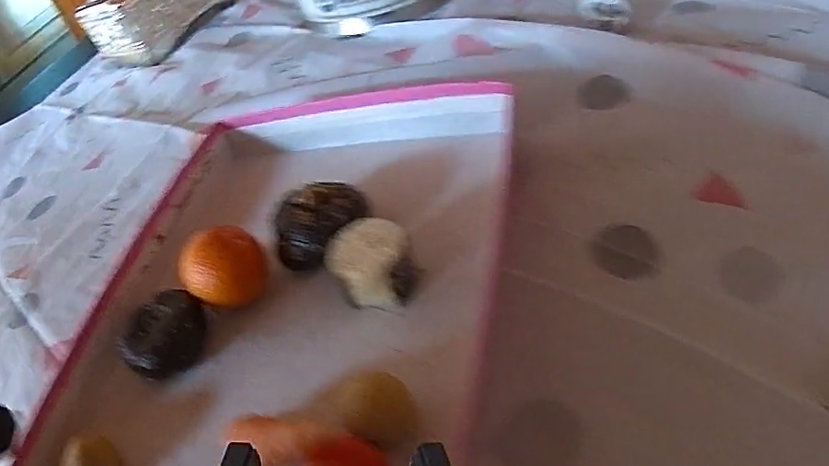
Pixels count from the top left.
In this shot, the vertical image direction of the dark slice at (164, 335) with respect to the orange at (220, 265) is down.
To be in the horizontal centre of the wrist-camera image, the orange at (220, 265) would need to be nudged to the right.
